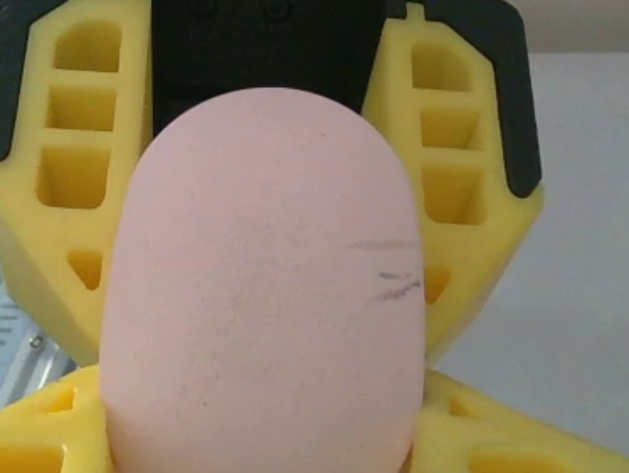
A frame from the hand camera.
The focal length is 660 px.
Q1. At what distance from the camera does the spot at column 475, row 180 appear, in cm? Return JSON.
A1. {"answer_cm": 10.9}

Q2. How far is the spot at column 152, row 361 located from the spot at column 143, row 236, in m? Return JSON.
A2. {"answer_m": 0.015}

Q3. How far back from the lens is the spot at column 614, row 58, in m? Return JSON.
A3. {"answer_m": 0.686}

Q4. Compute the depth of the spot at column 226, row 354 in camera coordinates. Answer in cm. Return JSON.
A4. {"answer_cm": 7.9}

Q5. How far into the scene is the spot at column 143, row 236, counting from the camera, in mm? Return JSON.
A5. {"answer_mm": 81}

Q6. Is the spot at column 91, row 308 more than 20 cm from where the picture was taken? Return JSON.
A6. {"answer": false}

